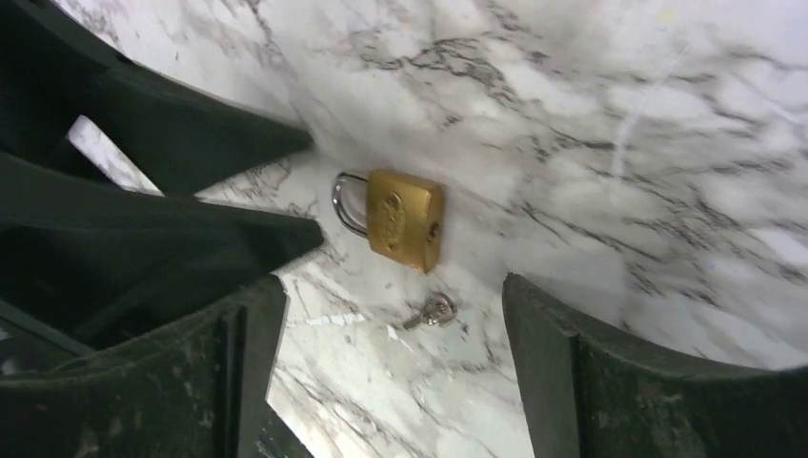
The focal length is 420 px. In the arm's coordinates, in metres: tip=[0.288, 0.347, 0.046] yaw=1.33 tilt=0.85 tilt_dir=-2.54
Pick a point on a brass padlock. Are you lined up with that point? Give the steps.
Brass padlock: at (402, 229)
Spot straight below the gripper: (427, 265)
Offset right in the picture ~ -0.010 m
Offset up in the picture ~ 0.014 m
Picture right, in the arm's axes = (cos(yaw), sin(yaw)) = (cos(1.33), sin(1.33)) = (0.238, 0.971)
Picture up, in the arm's axes = (-sin(yaw), cos(yaw)) = (-0.971, 0.238)
Move = offset right * picture right + offset up * picture up = -0.010 * (0.238, 0.971) + 0.014 * (-0.971, 0.238) = (-0.016, -0.006) m
Target = tip + move = (0.288, 0.347) + (-0.016, -0.006) = (0.272, 0.341) m
Length of the move = sqrt((-0.016)**2 + (-0.006)**2) = 0.017 m
Lined up (within 0.02 m)? 0.017 < 0.02, so yes
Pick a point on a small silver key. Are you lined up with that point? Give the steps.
Small silver key: at (438, 312)
Spot straight below the gripper: (427, 265)
Offset right in the picture ~ -0.002 m
Offset up in the picture ~ -0.026 m
Picture right, in the arm's axes = (cos(yaw), sin(yaw)) = (cos(1.33), sin(1.33)) = (0.238, 0.971)
Picture up, in the arm's axes = (-sin(yaw), cos(yaw)) = (-0.971, 0.238)
Move = offset right * picture right + offset up * picture up = -0.002 * (0.238, 0.971) + (-0.026) * (-0.971, 0.238) = (0.025, -0.008) m
Target = tip + move = (0.288, 0.347) + (0.025, -0.008) = (0.313, 0.339) m
Length of the move = sqrt(0.025**2 + (-0.008)**2) = 0.026 m
Lined up (within 0.02 m)? 0.026 >= 0.02, so no
